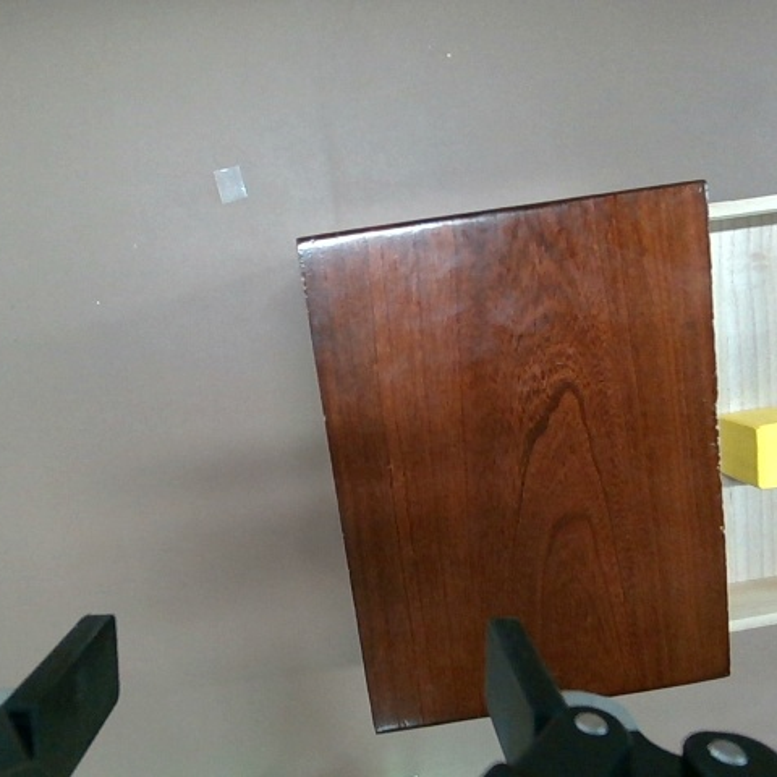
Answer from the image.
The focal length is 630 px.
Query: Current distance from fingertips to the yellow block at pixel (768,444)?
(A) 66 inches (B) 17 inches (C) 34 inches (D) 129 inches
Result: B
